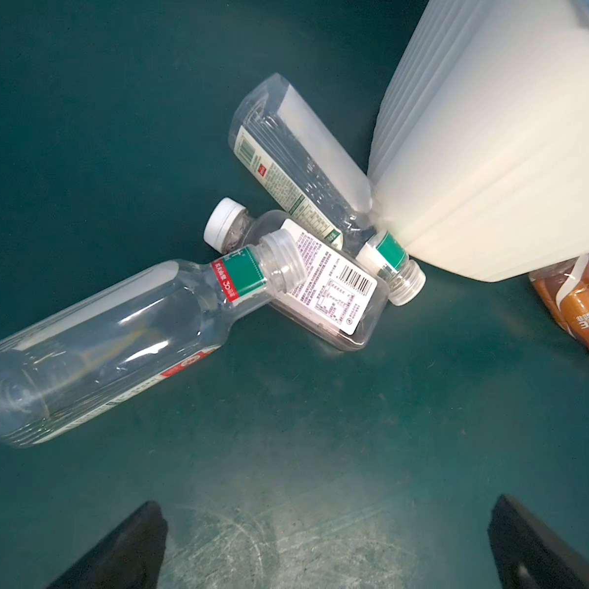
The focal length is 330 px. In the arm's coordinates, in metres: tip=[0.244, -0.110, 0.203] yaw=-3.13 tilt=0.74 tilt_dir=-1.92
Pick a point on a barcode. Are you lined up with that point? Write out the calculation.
Barcode: at (352, 277)
Going straight down, the gripper lands at: (248, 439)
Gap right in the picture ≈ 0.075 m
Gap up in the picture ≈ 0.124 m
Picture right, in the arm's axes = (cos(yaw), sin(yaw)) = (cos(-3.13), sin(-3.13)) = (-1.000, -0.012)
Picture up, in the arm's axes = (-sin(yaw), cos(yaw)) = (0.012, -1.000)
Move = gap right * picture right + gap up * picture up = 0.075 * (-1.000, -0.012) + 0.124 * (0.012, -1.000) = (-0.074, -0.125) m
Goal = tip + move = (0.244, -0.110) + (-0.074, -0.125) = (0.170, -0.235) m
Distance to move = sqrt((-0.074)^2 + (-0.125)^2) = 0.145 m
Lined up (within 0.02 m)? 0.145 >= 0.02, so no
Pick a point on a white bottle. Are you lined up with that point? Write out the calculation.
White bottle: at (54, 375)
Going straight down, the gripper lands at: (248, 439)
Gap right in the picture ≈ -0.115 m
Gap up in the picture ≈ 0.043 m
Picture right, in the arm's axes = (cos(yaw), sin(yaw)) = (cos(-3.13), sin(-3.13)) = (-1.000, -0.012)
Picture up, in the arm's axes = (-sin(yaw), cos(yaw)) = (0.012, -1.000)
Move = gap right * picture right + gap up * picture up = -0.115 * (-1.000, -0.012) + 0.043 * (0.012, -1.000) = (0.116, -0.042) m
Goal = tip + move = (0.244, -0.110) + (0.116, -0.042) = (0.360, -0.152) m
Distance to move = sqrt(0.116^2 + (-0.042)^2) = 0.123 m
Lined up (within 0.02 m)? 0.123 >= 0.02, so no
